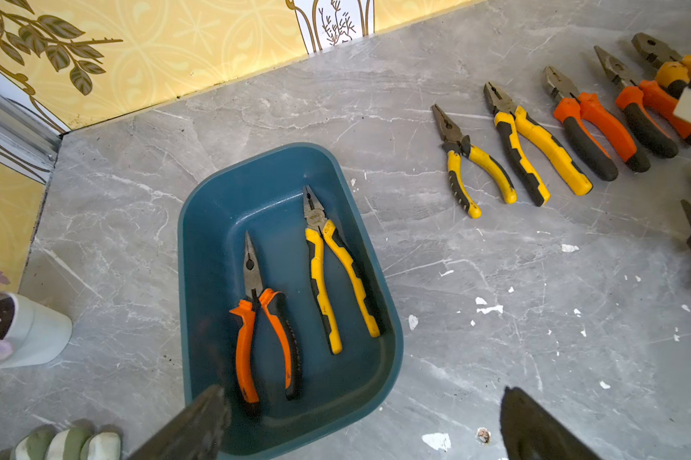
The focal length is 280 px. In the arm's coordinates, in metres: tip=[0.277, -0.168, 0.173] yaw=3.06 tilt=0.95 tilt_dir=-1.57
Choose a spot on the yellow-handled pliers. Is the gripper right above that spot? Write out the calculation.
Yellow-handled pliers: pixel (321, 231)
Where the gripper would land: (377, 399)
Offset right in the image ~ -0.058 m
Offset up in the image ~ 0.151 m
Image right, in the arm's axes = (cos(yaw), sin(yaw)) = (cos(3.06), sin(3.06)) = (-0.997, 0.082)
Image up, in the arm's axes = (-sin(yaw), cos(yaw)) = (-0.082, -0.997)
Move = offset right * image right + offset up * image up = -0.058 * (-0.997, 0.082) + 0.151 * (-0.082, -0.997) = (0.045, -0.155) m
New position = tip + move = (0.277, -0.168) + (0.045, -0.155) = (0.322, -0.323) m
Length of the move = sqrt(0.045**2 + (-0.155)**2) = 0.161 m
Lined up (within 0.02 m)? 0.161 >= 0.02, so no
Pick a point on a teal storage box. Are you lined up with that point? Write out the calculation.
Teal storage box: pixel (248, 197)
Where the gripper would land: (377, 399)
Offset right in the image ~ -0.143 m
Offset up in the image ~ 0.192 m
Image right, in the arm's axes = (cos(yaw), sin(yaw)) = (cos(3.06), sin(3.06)) = (-0.997, 0.082)
Image up, in the arm's axes = (-sin(yaw), cos(yaw)) = (-0.082, -0.997)
Move = offset right * image right + offset up * image up = -0.143 * (-0.997, 0.082) + 0.192 * (-0.082, -0.997) = (0.127, -0.203) m
New position = tip + move = (0.277, -0.168) + (0.127, -0.203) = (0.404, -0.371) m
Length of the move = sqrt(0.127**2 + (-0.203)**2) = 0.239 m
Lined up (within 0.02 m)? 0.239 >= 0.02, so no
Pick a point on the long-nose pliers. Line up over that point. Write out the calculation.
Long-nose pliers: pixel (271, 299)
Where the gripper would land: (377, 399)
Offset right in the image ~ -0.103 m
Offset up in the image ~ 0.081 m
Image right, in the arm's axes = (cos(yaw), sin(yaw)) = (cos(3.06), sin(3.06)) = (-0.997, 0.082)
Image up, in the arm's axes = (-sin(yaw), cos(yaw)) = (-0.082, -0.997)
Move = offset right * image right + offset up * image up = -0.103 * (-0.997, 0.082) + 0.081 * (-0.082, -0.997) = (0.096, -0.089) m
New position = tip + move = (0.277, -0.168) + (0.096, -0.089) = (0.373, -0.257) m
Length of the move = sqrt(0.096**2 + (-0.089)**2) = 0.131 m
Already lined up (within 0.02 m)? 0.131 >= 0.02, so no
